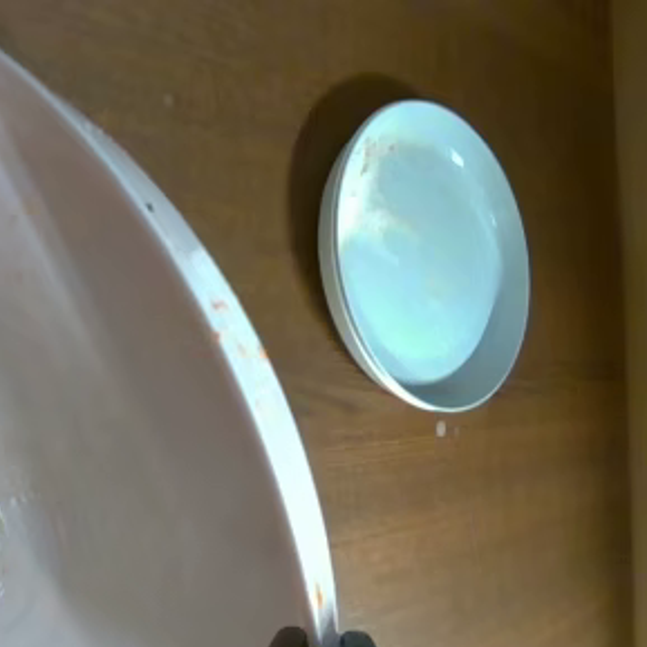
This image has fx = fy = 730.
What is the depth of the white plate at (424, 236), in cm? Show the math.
Actual size: about 18.7 cm
Edges: (424, 101), (424, 408)
Size in pixels = 408 - 101 = 307 px
Distance = focal length * actual size / size in pixels = 730 * 18.7 / 307 = 44.5 cm
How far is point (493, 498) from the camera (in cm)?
52.4
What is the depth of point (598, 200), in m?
0.651
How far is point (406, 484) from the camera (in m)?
0.457
